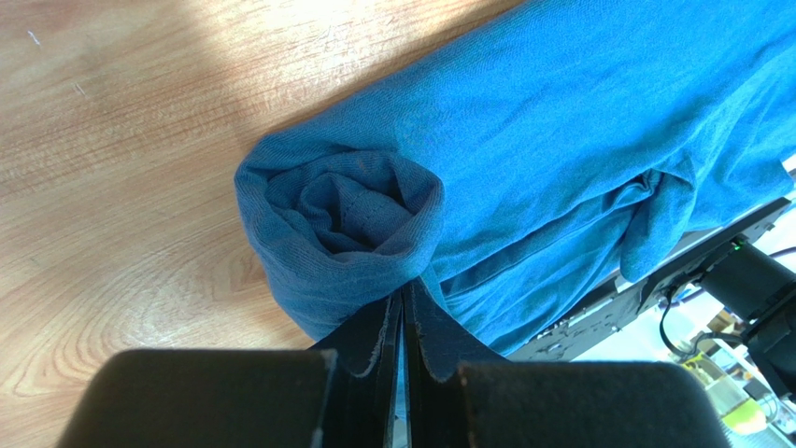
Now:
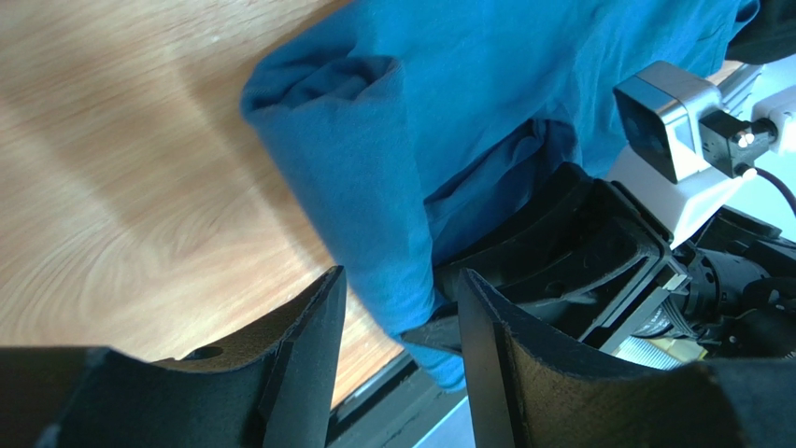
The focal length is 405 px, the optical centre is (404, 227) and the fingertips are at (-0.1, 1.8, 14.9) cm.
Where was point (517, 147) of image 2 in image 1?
[620, 194]
